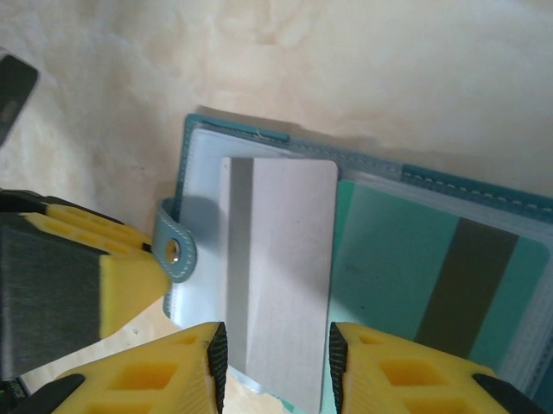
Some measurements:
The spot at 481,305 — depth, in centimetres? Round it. 8
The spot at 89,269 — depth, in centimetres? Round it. 13
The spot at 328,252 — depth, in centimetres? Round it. 11
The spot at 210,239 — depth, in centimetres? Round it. 14
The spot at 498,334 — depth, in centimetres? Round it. 8
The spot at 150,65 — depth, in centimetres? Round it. 17
